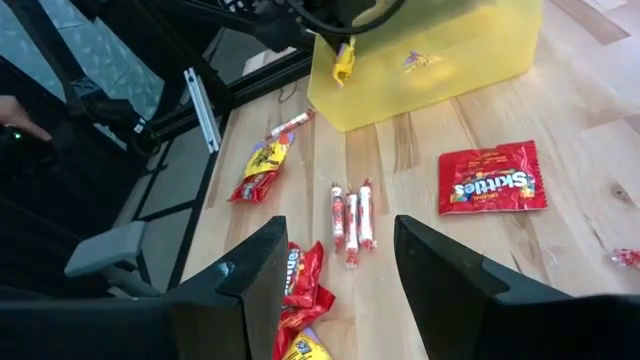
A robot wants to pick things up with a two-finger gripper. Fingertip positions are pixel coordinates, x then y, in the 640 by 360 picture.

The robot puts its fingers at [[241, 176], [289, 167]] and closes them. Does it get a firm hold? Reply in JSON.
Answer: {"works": true}

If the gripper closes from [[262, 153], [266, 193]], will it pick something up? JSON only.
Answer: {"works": false, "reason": "too_narrow"}

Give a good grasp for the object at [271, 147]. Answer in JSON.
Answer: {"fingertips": [[243, 172], [287, 169]]}

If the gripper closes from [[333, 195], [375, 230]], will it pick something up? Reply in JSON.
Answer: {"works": false, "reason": "slips"}

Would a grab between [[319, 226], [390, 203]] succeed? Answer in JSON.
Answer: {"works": true}

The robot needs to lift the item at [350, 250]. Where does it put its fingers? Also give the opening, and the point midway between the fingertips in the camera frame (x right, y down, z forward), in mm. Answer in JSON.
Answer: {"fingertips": [[326, 224], [382, 208]], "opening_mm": 63, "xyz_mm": [36, 38, 338]}

